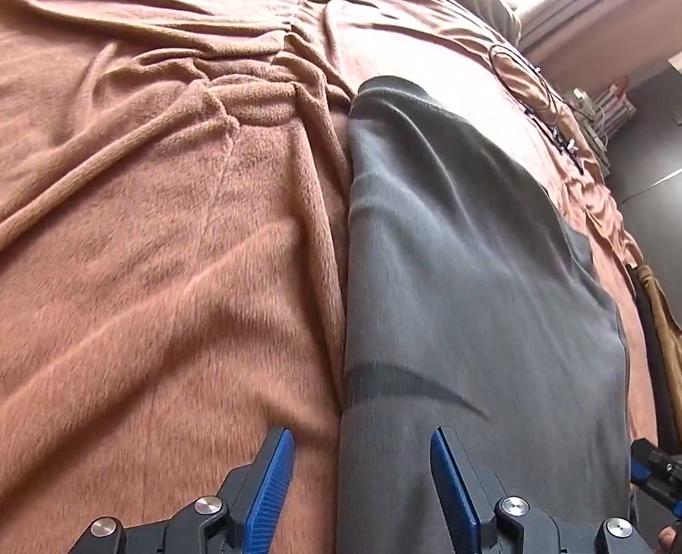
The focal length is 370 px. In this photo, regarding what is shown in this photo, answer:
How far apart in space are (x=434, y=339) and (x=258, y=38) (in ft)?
0.76

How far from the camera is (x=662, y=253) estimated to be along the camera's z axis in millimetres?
1137

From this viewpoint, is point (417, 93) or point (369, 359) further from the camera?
point (417, 93)

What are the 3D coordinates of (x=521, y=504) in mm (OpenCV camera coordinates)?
(43, 52, 66)

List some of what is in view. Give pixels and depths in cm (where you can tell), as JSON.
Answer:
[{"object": "brown blanket", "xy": [119, 254], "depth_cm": 11.0}, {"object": "thin black cable", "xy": [536, 87]}, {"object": "grey fleece garment", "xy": [477, 284], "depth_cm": 16.9}]

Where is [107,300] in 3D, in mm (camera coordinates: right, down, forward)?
(-76, 5, 101)

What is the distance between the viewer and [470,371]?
0.14 meters

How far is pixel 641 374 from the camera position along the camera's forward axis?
0.36 meters

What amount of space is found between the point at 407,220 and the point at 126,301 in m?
0.12

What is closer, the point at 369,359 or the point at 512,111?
the point at 369,359

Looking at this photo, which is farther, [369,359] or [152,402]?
[369,359]

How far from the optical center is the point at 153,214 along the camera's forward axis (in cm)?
12.4

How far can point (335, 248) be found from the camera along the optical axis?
16.0 centimetres

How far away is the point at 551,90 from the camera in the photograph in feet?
2.30

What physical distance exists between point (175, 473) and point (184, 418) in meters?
0.02

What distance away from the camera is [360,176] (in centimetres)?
17.3

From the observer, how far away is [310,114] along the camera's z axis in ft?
0.64

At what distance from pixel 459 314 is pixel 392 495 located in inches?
3.27
